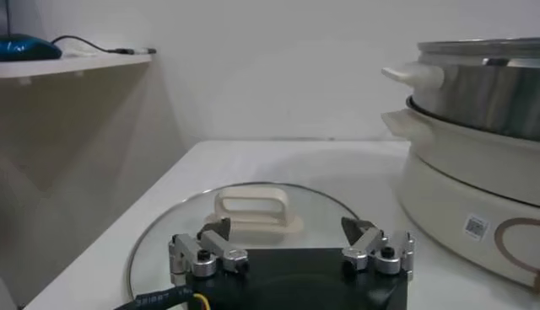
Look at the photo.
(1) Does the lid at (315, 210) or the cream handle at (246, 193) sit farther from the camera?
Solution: The lid
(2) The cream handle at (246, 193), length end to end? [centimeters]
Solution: About 8.6 centimetres
